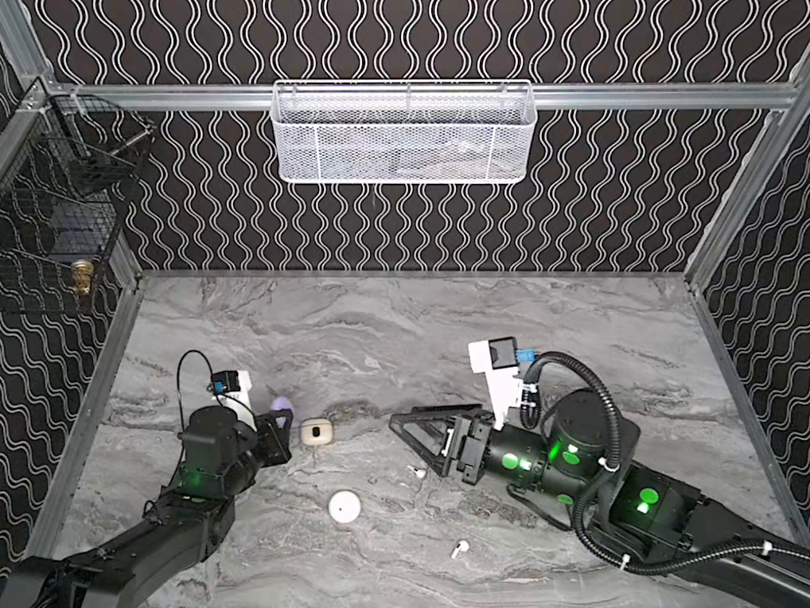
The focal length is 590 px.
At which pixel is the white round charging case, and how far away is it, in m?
(344, 506), 0.901 m
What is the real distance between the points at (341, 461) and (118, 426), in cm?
38.6
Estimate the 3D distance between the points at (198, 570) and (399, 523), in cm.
30.0
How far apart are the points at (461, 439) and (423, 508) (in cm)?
39.5
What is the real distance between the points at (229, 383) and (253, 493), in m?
0.235
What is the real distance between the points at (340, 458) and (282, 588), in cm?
21.7
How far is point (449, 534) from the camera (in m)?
0.893
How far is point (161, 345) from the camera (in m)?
1.129
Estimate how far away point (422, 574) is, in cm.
85.7
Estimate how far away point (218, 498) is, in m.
0.706
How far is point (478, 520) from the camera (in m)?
0.906
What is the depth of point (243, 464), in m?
0.761
